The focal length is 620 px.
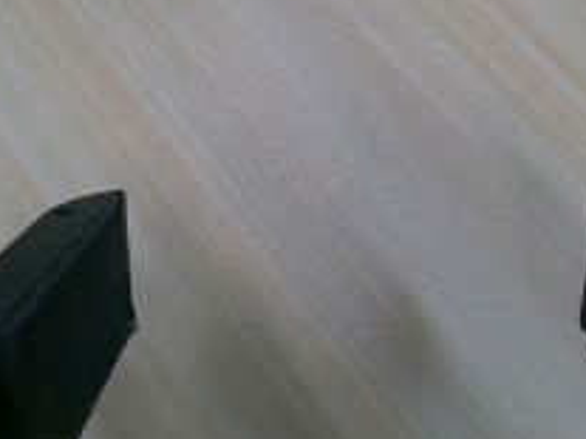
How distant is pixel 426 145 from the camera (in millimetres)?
142

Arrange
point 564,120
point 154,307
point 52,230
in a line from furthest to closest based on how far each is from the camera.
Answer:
point 564,120, point 154,307, point 52,230

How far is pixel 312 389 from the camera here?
126 mm

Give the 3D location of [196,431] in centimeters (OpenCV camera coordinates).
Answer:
(-1.8, 4.1, 12.1)

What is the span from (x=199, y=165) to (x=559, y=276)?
84 millimetres

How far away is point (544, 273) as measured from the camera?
0.14 m

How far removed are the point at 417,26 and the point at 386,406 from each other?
0.09m

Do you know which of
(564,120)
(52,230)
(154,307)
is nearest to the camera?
(52,230)

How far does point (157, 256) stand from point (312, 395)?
0.138 feet

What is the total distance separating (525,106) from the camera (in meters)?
0.15

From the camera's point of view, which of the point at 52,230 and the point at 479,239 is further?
the point at 479,239

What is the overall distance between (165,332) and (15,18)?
0.252ft

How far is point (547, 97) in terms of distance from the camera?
0.490 ft

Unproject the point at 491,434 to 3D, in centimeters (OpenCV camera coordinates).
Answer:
(4.1, 4.4, 12.9)

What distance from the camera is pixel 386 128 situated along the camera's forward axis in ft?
0.46

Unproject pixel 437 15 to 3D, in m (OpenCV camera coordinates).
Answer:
(0.036, -0.051, 0.150)

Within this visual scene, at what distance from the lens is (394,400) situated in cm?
12.8

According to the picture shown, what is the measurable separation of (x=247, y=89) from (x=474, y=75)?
0.06 m

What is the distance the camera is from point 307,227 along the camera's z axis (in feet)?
0.44

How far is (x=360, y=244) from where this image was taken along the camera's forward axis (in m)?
0.13

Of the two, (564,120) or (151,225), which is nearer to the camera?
(151,225)

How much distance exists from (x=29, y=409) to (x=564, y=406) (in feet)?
0.36

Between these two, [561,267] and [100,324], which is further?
[561,267]
